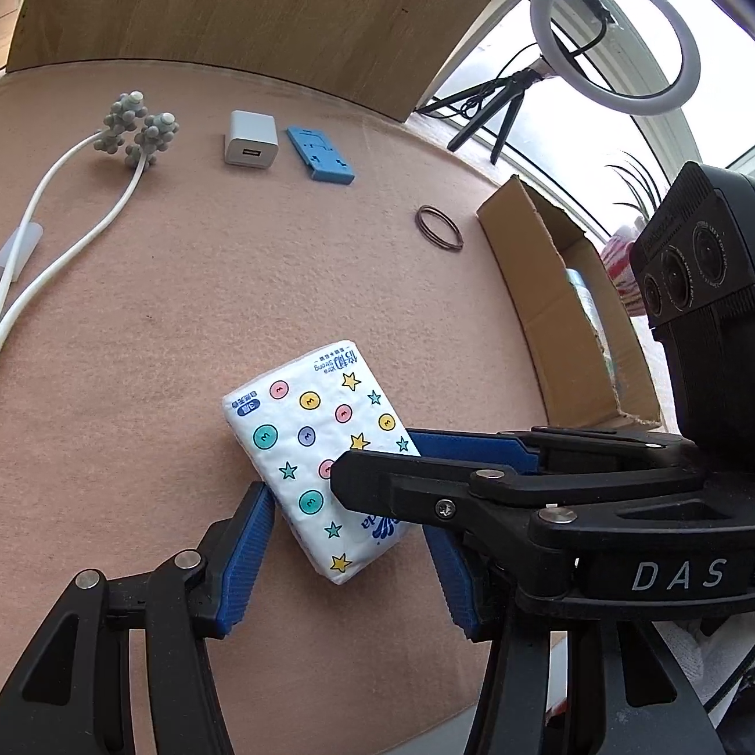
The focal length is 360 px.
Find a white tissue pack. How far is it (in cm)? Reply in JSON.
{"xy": [307, 419], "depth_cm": 11.3}
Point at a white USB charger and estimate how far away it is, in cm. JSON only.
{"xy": [250, 140], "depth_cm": 18.1}
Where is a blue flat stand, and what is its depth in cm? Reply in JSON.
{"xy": [320, 154], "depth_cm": 23.0}
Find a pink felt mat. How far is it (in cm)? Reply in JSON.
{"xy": [144, 349], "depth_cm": 13.2}
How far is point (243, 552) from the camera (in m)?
0.084
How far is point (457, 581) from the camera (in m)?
0.076
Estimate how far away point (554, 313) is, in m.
0.242
